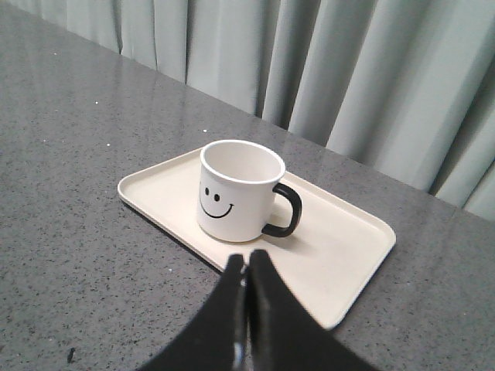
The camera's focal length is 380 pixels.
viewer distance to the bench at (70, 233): 0.402 meters
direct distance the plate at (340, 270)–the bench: 0.292 meters
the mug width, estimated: 0.100 meters
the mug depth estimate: 0.380 meters
